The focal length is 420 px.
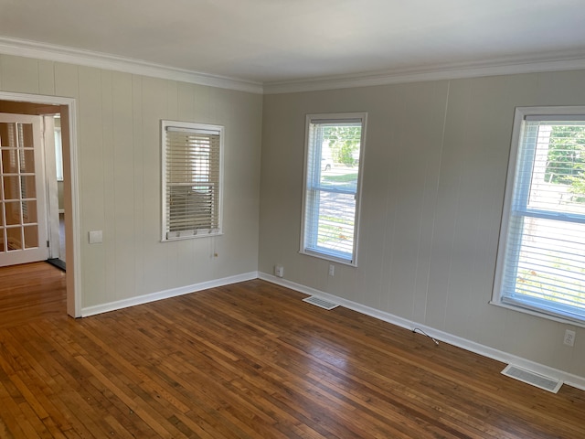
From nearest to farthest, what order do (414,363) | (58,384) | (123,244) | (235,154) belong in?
1. (58,384)
2. (414,363)
3. (123,244)
4. (235,154)

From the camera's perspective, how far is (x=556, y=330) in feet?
11.0

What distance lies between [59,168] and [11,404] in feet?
27.2

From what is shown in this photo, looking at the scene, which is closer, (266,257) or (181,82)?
(181,82)

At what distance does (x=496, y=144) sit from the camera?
3.52 m

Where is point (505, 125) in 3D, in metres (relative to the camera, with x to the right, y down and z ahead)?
(1.75, -0.77, 3.47)

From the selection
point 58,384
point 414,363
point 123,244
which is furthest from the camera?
point 123,244

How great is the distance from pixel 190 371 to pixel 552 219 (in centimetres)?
306

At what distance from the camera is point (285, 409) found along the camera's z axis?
2812mm

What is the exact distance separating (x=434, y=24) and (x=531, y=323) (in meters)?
2.49

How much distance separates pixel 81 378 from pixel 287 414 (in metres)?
1.54

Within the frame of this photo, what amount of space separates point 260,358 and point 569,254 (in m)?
2.57

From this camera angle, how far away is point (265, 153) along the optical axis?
541 centimetres

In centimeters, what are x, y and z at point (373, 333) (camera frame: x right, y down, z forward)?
(79, 111, 410)

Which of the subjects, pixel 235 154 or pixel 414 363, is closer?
pixel 414 363

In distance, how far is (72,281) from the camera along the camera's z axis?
4.09m

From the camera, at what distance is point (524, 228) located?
11.4ft

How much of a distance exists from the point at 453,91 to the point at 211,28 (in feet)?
7.18

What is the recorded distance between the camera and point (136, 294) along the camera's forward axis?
4.55m

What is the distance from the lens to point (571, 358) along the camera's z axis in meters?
3.30

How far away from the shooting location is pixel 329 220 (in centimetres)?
485

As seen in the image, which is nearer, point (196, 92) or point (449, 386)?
point (449, 386)

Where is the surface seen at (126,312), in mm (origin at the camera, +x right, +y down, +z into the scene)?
(-1709, 956, 4340)
